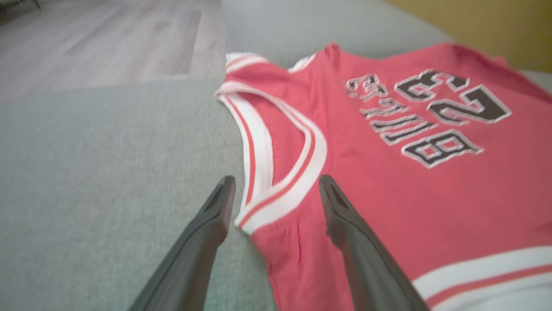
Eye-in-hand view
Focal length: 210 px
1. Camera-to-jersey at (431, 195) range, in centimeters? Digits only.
13.7
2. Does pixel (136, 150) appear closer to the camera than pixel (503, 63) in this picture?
yes
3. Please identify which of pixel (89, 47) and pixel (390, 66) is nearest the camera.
pixel (390, 66)
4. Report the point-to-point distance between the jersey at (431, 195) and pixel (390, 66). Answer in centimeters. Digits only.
20.7
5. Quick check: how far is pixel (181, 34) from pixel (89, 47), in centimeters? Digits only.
52.7
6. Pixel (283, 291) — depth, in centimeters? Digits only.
9.8
